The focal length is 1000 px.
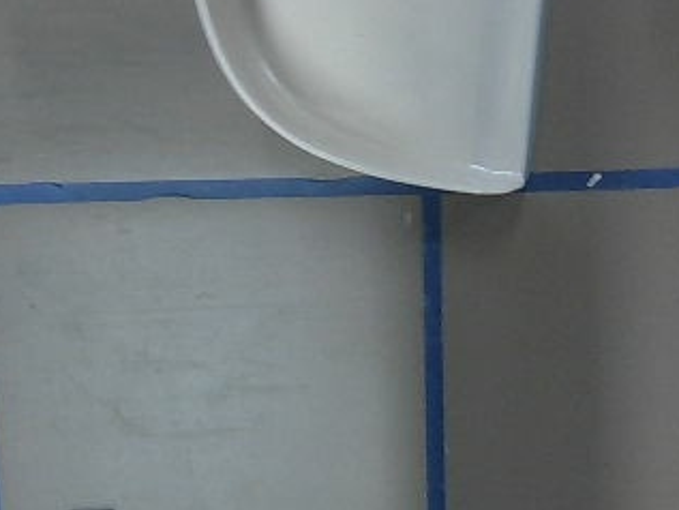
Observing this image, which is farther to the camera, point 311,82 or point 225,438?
point 225,438

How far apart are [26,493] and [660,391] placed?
33.9 centimetres

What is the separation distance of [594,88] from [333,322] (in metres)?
0.176

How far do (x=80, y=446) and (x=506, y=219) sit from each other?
25.2 centimetres

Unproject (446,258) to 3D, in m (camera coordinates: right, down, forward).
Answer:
(0.055, 0.002, 0.511)

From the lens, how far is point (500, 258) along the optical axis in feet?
1.675

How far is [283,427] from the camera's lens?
526 mm

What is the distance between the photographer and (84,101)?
1.641ft

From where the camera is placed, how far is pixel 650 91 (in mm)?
497

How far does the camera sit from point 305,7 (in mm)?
489

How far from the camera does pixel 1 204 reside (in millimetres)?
508

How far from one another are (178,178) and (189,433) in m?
0.134

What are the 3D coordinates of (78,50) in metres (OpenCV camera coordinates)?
(-0.129, -0.101, 0.496)

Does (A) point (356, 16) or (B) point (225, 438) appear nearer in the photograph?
(A) point (356, 16)

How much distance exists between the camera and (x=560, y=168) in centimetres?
50.3

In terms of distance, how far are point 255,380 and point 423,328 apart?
0.091m

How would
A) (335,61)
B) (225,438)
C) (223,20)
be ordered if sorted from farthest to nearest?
(225,438) → (335,61) → (223,20)

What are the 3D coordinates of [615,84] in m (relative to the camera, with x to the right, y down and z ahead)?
(0.137, -0.084, 0.496)

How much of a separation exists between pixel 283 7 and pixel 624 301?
0.743 feet

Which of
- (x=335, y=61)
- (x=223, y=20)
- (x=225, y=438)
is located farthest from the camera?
(x=225, y=438)

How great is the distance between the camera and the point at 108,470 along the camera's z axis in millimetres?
530

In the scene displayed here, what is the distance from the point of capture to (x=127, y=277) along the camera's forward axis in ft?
1.685

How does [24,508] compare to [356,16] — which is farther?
[24,508]
